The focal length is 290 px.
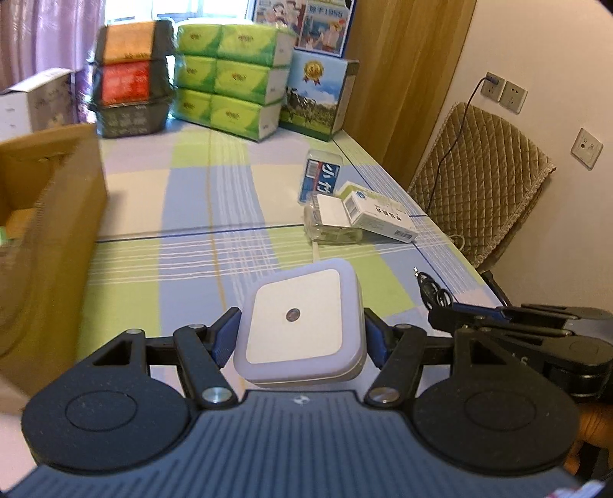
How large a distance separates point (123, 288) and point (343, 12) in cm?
67.8

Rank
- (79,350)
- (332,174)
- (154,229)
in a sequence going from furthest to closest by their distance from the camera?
1. (332,174)
2. (154,229)
3. (79,350)

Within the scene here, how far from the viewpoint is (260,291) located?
148 millimetres

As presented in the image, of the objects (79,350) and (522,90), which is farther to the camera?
(522,90)

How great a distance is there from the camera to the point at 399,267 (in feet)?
1.28

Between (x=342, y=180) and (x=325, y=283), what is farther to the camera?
(x=342, y=180)

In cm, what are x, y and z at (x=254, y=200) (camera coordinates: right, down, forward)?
(-7.3, -6.8, 43.7)

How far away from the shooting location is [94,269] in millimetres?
279

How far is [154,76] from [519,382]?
66.5cm

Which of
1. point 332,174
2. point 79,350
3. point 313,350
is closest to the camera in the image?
point 313,350

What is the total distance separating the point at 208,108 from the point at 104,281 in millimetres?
462

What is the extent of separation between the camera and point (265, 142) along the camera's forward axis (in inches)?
23.51

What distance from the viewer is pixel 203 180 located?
1.481 feet

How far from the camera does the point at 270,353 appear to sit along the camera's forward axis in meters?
0.12

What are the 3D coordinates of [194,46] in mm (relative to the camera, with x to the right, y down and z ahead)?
(-236, -436, 488)

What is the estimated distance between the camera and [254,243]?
1.213 ft

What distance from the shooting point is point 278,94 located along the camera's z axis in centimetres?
56.4

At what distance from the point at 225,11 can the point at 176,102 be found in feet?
8.83

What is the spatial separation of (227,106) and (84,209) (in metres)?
0.40

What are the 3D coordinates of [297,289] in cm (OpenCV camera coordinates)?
(-0.2, 2.2, 13.9)

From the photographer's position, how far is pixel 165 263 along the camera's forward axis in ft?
1.03

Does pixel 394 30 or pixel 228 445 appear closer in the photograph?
pixel 228 445

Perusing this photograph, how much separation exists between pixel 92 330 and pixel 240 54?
0.54m
